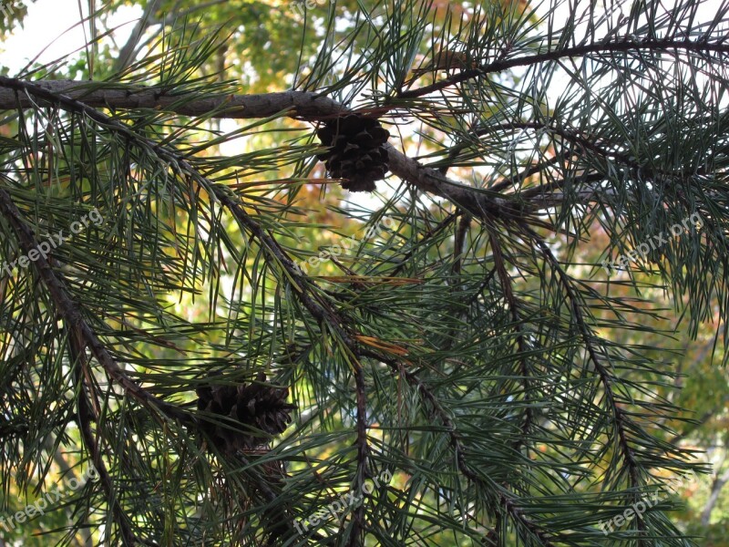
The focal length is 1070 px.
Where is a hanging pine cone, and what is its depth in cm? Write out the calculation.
Location: (244, 412)
Edge pixels: (200, 420), (295, 407)
Span in pixels = √((295 - 200)² + (420 - 407)²) = 96 px
Real span ≈ 5.2 cm
Depth = focal length × real span / span in pixels = 1070 × 5.2 / 96 = 58.0 cm
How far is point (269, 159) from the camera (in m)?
0.57
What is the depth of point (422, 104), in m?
0.66
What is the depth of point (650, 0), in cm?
64.9
